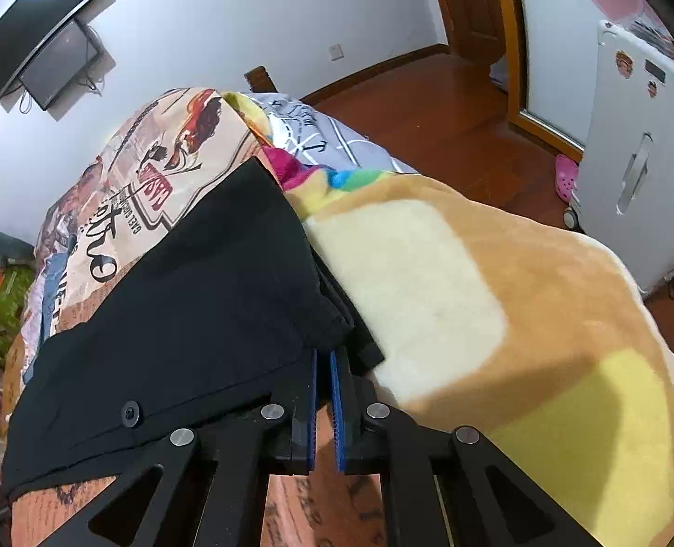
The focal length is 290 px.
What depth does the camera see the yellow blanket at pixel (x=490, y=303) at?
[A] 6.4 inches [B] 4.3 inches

B

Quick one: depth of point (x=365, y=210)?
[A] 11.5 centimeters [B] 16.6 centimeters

B

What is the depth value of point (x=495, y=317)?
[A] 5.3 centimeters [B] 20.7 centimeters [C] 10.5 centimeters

C

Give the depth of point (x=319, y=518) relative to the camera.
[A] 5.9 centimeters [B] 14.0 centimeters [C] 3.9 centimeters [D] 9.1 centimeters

D

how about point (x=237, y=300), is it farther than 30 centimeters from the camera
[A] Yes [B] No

B

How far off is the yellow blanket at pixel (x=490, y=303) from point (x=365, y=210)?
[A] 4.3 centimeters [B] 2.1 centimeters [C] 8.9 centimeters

C

